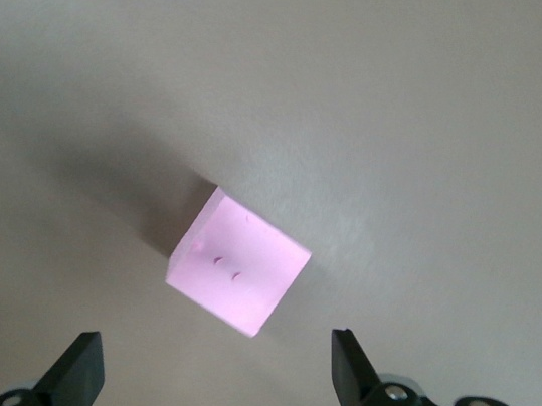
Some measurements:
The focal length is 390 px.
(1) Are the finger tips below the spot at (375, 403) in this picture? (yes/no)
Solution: no
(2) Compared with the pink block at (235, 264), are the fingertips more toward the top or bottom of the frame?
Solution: bottom
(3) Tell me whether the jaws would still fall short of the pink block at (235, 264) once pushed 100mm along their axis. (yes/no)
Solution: no
